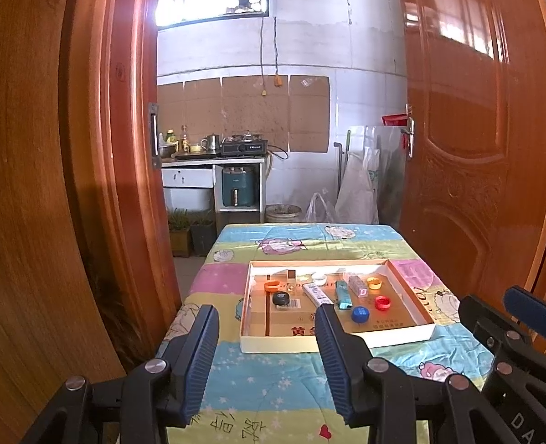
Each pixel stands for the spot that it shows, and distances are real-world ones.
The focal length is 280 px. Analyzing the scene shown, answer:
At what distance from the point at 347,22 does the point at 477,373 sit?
2582 mm

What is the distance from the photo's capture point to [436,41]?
0.78m

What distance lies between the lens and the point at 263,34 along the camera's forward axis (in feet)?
6.56

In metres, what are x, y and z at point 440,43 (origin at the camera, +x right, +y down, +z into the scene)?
(0.627, -0.684, 0.753)

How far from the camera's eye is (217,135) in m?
2.25

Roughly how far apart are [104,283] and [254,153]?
1.59 meters

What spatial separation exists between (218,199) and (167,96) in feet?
3.63

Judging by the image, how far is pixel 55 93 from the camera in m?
0.18

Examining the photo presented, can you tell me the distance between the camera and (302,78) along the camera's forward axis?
210.9 centimetres

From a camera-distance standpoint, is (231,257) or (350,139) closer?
(231,257)

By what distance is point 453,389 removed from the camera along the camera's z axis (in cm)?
5.9

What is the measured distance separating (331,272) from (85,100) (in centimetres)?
53.2

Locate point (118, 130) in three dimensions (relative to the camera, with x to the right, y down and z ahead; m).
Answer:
(-0.188, -0.115, 0.294)

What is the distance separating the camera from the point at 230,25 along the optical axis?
77.98 inches

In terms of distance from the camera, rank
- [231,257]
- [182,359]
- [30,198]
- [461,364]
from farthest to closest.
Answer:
1. [231,257]
2. [461,364]
3. [30,198]
4. [182,359]

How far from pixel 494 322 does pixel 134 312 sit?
0.39 m

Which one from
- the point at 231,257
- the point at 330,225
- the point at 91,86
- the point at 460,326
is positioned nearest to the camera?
the point at 91,86

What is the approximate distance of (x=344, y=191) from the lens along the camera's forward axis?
5.965 feet

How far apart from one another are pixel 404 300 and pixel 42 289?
538 mm

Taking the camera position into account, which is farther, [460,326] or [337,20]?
[337,20]

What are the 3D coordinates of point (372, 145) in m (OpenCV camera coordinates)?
(0.852, -0.660, 2.240)

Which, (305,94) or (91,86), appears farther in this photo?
(305,94)

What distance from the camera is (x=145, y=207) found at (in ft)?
1.20
